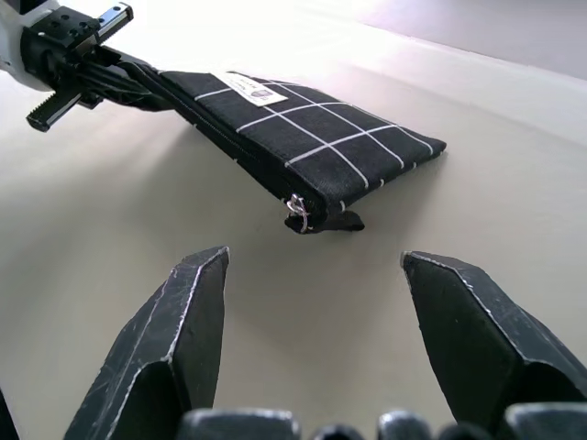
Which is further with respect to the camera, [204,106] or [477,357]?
[204,106]

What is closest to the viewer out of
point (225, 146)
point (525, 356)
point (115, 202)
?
point (525, 356)

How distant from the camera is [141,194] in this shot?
26.1cm

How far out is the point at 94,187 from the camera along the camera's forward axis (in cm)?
27.5

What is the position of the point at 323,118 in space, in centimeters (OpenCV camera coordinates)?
(2.0, -5.8, 20.8)

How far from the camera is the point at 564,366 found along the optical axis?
0.06 meters

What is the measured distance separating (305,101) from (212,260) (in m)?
0.17

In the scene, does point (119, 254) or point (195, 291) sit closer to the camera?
point (195, 291)

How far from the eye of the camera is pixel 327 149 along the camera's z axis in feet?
0.58

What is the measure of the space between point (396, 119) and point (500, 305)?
0.699ft

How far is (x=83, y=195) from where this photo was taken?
27.1 centimetres

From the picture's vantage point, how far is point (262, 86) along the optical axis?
0.24 m

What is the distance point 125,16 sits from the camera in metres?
0.28

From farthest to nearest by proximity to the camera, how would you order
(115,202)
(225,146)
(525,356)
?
(115,202), (225,146), (525,356)

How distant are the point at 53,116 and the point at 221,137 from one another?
15.3 cm

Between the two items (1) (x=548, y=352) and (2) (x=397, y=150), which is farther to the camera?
(2) (x=397, y=150)

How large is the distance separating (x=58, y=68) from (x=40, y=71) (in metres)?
0.02

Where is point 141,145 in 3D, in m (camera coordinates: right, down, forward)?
(-0.119, -0.061, 0.292)

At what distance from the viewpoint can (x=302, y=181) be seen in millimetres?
151

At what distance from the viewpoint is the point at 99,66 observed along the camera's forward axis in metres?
0.26

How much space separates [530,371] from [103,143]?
325 millimetres

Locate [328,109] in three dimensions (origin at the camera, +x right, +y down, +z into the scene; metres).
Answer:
(0.024, -0.068, 0.221)

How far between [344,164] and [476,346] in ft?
0.38
